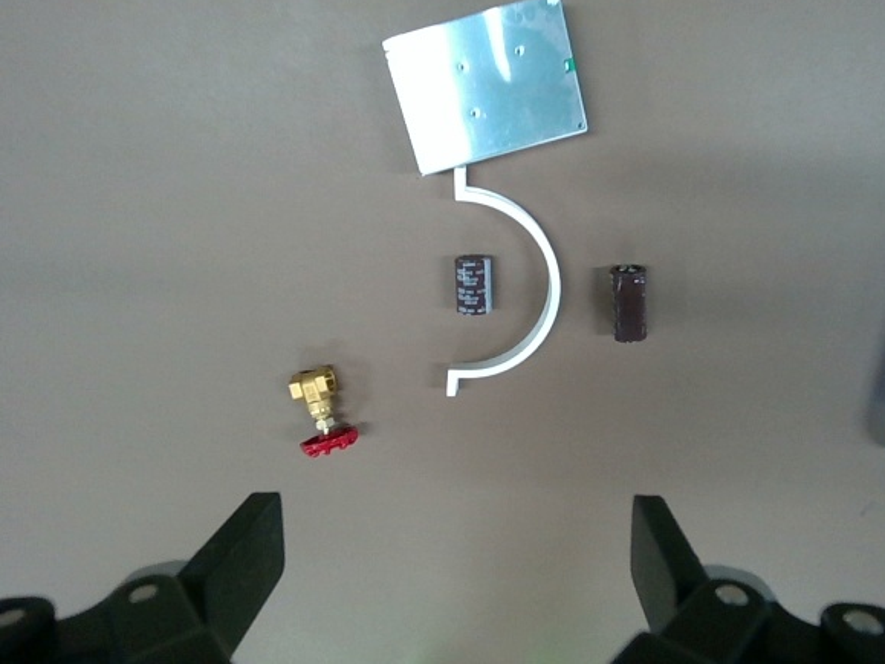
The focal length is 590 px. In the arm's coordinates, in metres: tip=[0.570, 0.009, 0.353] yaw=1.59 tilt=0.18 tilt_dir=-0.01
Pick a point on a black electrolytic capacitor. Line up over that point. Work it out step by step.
Black electrolytic capacitor: pixel (473, 283)
Going straight down, the gripper lands at: (482, 271)
Offset right in the picture ≈ -0.007 m
Offset up in the picture ≈ -0.010 m
Picture right, in the arm's axes = (cos(yaw), sin(yaw)) = (cos(1.59), sin(1.59)) = (-0.019, 1.000)
Picture up, in the arm's axes = (-sin(yaw), cos(yaw)) = (-1.000, -0.019)
Move = offset right × picture right + offset up × picture up = -0.007 × (-0.019, 1.000) + (-0.010) × (-1.000, -0.019) = (0.010, -0.007) m
New position = tip + move = (0.570, 0.009) + (0.010, -0.007) = (0.580, 0.002) m
Length of the move = √(0.010² + (-0.007)²) = 0.012 m
Lined up before the move (within 0.02 m)? 0.012 < 0.02, so yes
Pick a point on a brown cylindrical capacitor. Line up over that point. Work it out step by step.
Brown cylindrical capacitor: pixel (627, 303)
Going straight down, the gripper lands at: (482, 271)
Offset right in the picture ≈ 0.120 m
Offset up in the picture ≈ -0.030 m
Picture right, in the arm's axes = (cos(yaw), sin(yaw)) = (cos(1.59), sin(1.59)) = (-0.019, 1.000)
Picture up, in the arm's axes = (-sin(yaw), cos(yaw)) = (-1.000, -0.019)
Move = offset right × picture right + offset up × picture up = 0.120 × (-0.019, 1.000) + (-0.030) × (-1.000, -0.019) = (0.028, 0.121) m
New position = tip + move = (0.570, 0.009) + (0.028, 0.121) = (0.598, 0.130) m
Length of the move = √(0.028² + 0.121²) = 0.124 m
Lined up before the move (within 0.02 m)? 0.124 ≥ 0.02, so no
